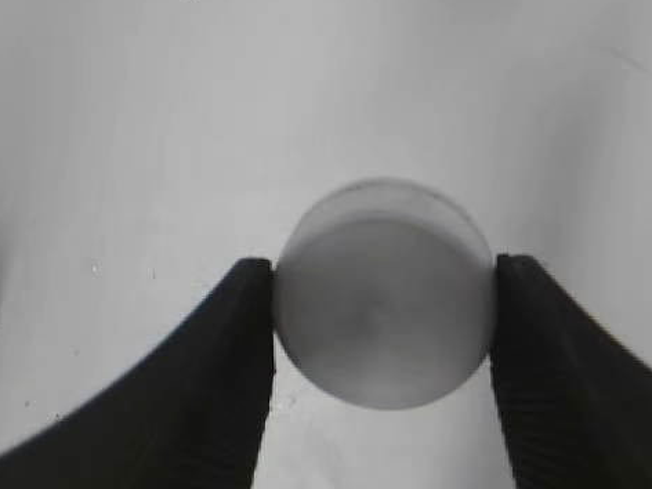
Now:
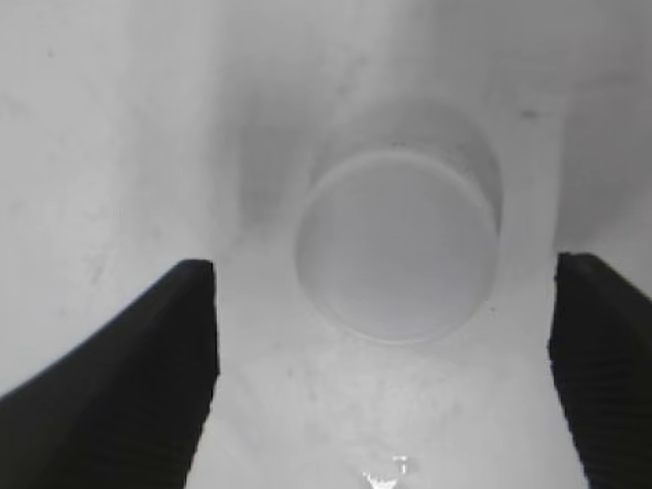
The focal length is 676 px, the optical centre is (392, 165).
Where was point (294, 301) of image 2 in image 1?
[372, 430]
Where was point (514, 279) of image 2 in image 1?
[461, 438]
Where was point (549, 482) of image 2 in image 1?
out of view
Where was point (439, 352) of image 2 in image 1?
[425, 463]
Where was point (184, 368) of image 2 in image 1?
on the gripper
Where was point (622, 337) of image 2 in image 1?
on the gripper
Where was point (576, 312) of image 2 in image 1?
on the gripper
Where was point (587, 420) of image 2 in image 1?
on the gripper
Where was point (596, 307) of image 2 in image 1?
on the gripper
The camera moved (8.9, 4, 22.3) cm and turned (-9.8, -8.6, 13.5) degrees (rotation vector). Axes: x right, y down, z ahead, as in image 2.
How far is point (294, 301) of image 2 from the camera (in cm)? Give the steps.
Match in image 1: (372, 430)
Lens distortion: small
With the camera's turn undone = (372, 430) rotated by (9.8, 8.6, -13.5) degrees = (519, 293)
Parallax in x = 519 − 294 = 225 px
Pixels from centre = 519 − 392 = 127 px
Depth = (focal length × move right − pixels from centre × move ahead) / parallax = (676 × 8.9 − 127 × 22.3) / 225 = (6016.4 − 2832.1) / 225 = 3184.3 / 225 = 14.2 cm
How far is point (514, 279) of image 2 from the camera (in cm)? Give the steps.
Match in image 1: (461, 438)
Lens distortion: small
With the camera's turn undone = (461, 438) rotated by (9.8, 8.6, -13.5) degrees = (607, 284)
Parallax in x = 607 − 514 = 93 px
Pixels from centre = 607 − 392 = 215 px
Depth = (focal length × move right − pixels from centre × move ahead) / parallax = (676 × 8.9 − 215 × 22.3) / 93 = (6016.4 − 4794.5) / 93 = 1221.9 / 93 = 13.1 cm
